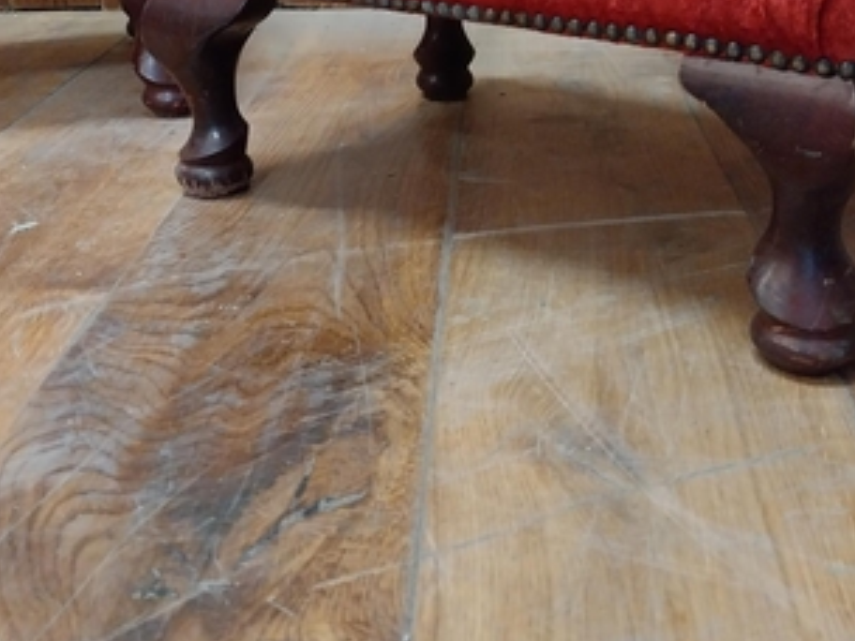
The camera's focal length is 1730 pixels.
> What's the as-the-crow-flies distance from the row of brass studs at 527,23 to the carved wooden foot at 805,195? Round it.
Measured in 3D, the distance from the row of brass studs at 527,23 to the carved wooden foot at 805,195 is 16 centimeters.
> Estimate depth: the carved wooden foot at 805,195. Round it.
The depth of the carved wooden foot at 805,195 is 77 centimeters.
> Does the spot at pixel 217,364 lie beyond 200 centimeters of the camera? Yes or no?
No
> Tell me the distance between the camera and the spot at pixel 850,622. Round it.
The camera depth at the spot at pixel 850,622 is 65 centimeters.
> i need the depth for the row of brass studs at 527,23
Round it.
The distance between the lens and the row of brass studs at 527,23 is 83 centimeters.
